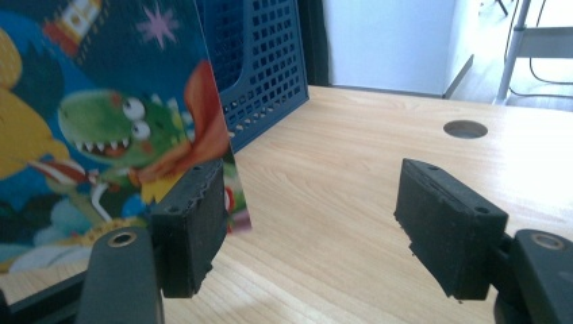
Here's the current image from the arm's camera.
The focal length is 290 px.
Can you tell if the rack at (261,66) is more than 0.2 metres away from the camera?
Yes
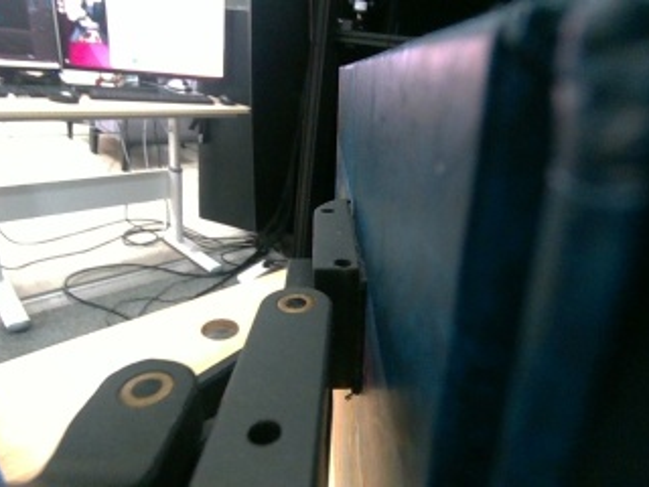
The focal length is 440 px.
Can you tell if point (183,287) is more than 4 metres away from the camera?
No
